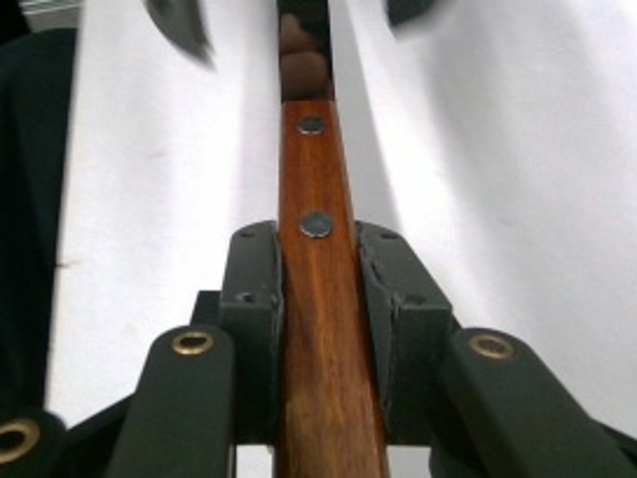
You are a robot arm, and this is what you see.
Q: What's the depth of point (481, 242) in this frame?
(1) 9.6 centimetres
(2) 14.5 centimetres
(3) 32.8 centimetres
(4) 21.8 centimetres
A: 2
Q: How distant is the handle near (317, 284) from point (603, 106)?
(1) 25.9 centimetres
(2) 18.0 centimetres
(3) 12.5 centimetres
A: 3
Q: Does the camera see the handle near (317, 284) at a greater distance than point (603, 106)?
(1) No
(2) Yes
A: 1
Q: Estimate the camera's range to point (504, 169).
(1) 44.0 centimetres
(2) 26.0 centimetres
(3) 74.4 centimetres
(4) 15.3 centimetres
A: 4
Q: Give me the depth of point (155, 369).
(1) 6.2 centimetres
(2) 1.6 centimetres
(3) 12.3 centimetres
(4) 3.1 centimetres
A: 1
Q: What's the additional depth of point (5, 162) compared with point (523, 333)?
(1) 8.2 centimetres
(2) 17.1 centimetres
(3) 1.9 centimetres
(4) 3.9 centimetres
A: 1
